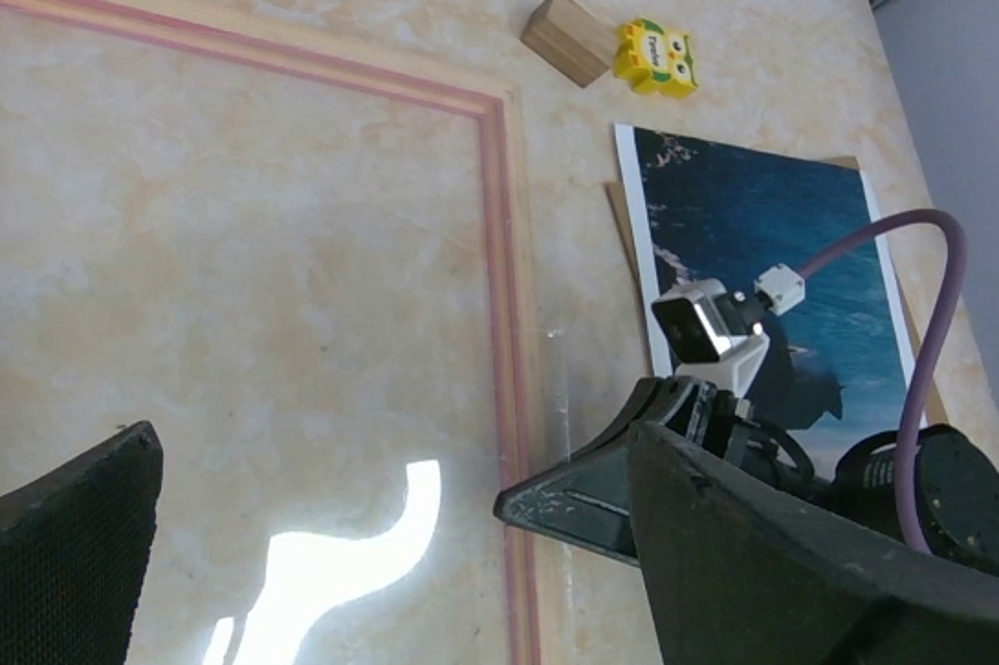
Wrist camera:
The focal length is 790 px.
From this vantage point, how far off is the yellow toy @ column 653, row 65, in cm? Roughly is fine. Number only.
58

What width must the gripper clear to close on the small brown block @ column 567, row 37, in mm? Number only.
42

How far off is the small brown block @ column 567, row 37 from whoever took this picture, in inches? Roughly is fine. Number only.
21

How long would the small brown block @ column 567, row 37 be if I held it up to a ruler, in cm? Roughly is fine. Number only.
6

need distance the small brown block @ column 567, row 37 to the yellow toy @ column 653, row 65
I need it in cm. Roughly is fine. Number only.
8

